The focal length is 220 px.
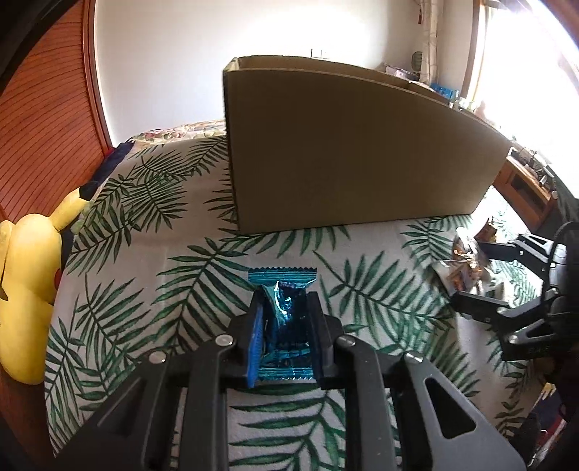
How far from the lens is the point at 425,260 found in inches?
6.66

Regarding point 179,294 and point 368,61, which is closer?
point 179,294

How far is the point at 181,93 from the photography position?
1.376 m

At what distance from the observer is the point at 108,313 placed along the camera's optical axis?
116 millimetres

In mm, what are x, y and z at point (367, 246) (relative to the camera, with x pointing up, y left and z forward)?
(-5, -65, 175)

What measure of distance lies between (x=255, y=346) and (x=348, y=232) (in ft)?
0.437

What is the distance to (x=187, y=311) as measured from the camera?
0.420 ft

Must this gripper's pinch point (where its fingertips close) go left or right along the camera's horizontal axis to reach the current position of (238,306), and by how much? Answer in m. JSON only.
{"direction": "left", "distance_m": 0.031}

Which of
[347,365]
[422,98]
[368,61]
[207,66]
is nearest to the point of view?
[347,365]

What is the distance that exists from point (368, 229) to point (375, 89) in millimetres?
121

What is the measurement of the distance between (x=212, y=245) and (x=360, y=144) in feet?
0.422

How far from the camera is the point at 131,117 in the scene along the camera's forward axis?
1345 mm

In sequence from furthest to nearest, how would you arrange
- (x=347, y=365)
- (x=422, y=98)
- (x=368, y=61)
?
(x=368, y=61)
(x=422, y=98)
(x=347, y=365)

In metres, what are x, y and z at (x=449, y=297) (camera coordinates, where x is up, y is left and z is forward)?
(-0.047, -0.133, 0.144)

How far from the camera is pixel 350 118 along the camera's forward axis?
11.0 cm

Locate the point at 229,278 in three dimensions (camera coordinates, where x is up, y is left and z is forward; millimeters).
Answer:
(-26, 40, 147)

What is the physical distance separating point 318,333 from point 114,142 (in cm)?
230.9

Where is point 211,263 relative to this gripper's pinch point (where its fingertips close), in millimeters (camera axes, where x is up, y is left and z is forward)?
(18, 56, 24)

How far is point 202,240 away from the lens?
0.168 m

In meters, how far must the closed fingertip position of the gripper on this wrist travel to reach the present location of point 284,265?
0.033

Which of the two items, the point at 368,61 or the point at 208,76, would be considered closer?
the point at 208,76

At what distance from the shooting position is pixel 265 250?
0.544 feet

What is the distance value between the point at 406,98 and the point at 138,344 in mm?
226

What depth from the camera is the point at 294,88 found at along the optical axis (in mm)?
93

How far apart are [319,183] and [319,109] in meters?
0.054

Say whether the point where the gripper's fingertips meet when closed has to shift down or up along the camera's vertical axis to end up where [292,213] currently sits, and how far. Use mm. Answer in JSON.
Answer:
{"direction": "up", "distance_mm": 55}

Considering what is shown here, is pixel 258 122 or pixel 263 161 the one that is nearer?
pixel 258 122
